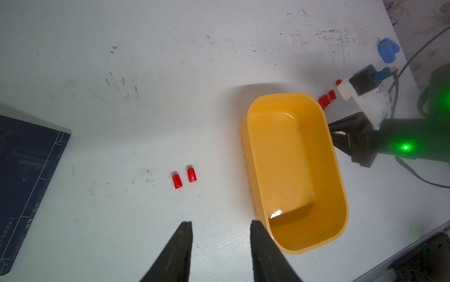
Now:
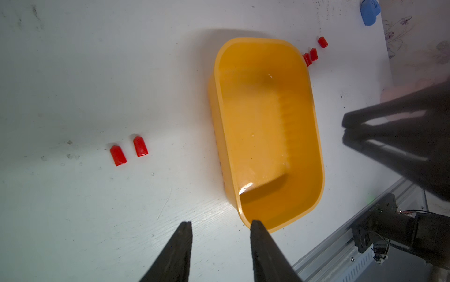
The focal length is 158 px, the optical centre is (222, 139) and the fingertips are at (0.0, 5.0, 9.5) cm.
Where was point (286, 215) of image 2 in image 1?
[312, 240]
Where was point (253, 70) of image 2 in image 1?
[278, 113]
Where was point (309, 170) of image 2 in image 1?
[332, 199]
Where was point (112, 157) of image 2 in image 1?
[173, 182]
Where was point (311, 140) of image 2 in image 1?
[332, 171]
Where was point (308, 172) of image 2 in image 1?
[332, 201]
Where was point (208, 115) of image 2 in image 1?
[241, 150]
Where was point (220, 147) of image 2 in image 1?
[251, 176]
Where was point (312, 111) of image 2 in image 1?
[330, 145]
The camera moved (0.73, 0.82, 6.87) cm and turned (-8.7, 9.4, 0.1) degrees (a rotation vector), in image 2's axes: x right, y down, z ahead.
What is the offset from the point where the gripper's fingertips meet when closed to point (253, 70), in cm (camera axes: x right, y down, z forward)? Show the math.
In image 1: (278, 113)
Lens distortion: small, but non-square pixels can throw off triangulation
Estimated depth ≈ 28.0 cm
Right of the camera ≈ 5.5 cm
Down from the camera ≈ -11.3 cm
Offset = (right, down, depth) - fingertips = (5.5, -11.3, 28.0) - (0.0, 5.0, 9.5) = (5.5, -16.3, 18.5) cm
Between the fingers? no
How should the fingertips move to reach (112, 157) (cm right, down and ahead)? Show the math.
In image 1: (173, 182)
Lens distortion: small
Without the rotation = (173, 182) rotated by (8.7, -9.4, -0.1) degrees = (145, 159)
Disparity in x = 145 - 112 = 33 px
Pixels from centre = 145 - 222 = -77 px
Depth = (focal length * move right - pixels from centre * move ahead) / disparity = (158 * 0.73 - (-77) * 6.87) / 33 = (115.34 - (-528.99)) / 33 = 644.33 / 33 = 19.5 cm
Right of the camera = (x - centre x) * depth / focal length = (112 - 222) * 19.5 / 158 = -13.6 cm
Down from the camera = (y - centre y) * depth / focal length = (157 - 139) * 19.5 / 158 = 2.2 cm
Offset = (right, down, depth) - fingertips = (-13.6, 2.2, 19.5) - (0.0, 5.0, 9.5) = (-13.6, -2.8, 10.0) cm
Between the fingers? no
